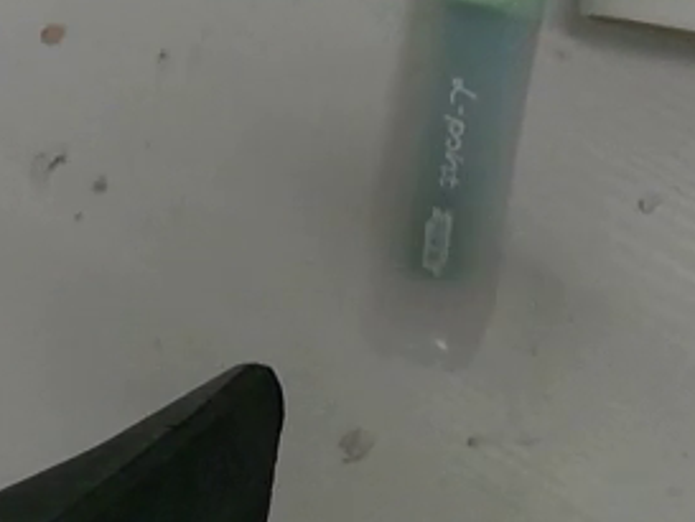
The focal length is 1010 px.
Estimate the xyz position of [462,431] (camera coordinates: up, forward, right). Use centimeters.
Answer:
(-3.7, 21.9, 2.5)

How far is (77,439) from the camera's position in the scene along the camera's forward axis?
0.244 metres

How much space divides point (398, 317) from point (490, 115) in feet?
0.166

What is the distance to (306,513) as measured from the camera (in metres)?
0.233

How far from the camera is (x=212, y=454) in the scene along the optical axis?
122 mm

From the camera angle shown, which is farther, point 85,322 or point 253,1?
point 85,322

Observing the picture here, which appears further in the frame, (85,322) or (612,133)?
(85,322)

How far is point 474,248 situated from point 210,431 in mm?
95

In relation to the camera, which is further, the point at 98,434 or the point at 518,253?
the point at 98,434

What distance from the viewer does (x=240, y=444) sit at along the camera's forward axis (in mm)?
134

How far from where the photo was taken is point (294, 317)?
22.3 centimetres

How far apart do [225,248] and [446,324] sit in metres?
0.050

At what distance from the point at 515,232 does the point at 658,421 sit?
1.99 inches

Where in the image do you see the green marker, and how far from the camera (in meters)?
(479, 19), 0.184 meters

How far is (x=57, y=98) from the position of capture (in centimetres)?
22.7

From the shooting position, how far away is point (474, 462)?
8.64 inches

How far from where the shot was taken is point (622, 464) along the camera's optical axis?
21.1 cm

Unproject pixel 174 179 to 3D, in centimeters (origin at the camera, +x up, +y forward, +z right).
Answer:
(1.7, 22.4, -3.6)
